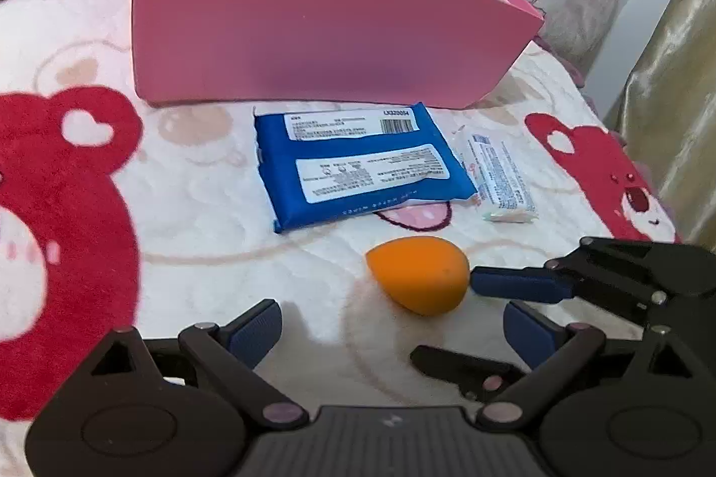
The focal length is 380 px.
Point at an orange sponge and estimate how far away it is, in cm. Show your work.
Position in the image: (424, 272)
Edge pixels: (373, 275), (468, 275)
Size in the image = 468 − 373 = 95 px
Physical size ≈ 4.9 cm
Depth = focal length × physical size ÷ size in the image = 380 × 4.9 ÷ 95 = 19.6 cm
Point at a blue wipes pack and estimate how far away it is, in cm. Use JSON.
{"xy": [326, 166], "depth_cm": 21.3}
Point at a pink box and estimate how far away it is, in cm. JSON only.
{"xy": [253, 3], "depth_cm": 17.0}
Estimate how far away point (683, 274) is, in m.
0.138
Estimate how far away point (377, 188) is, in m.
0.211
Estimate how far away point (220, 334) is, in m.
0.100
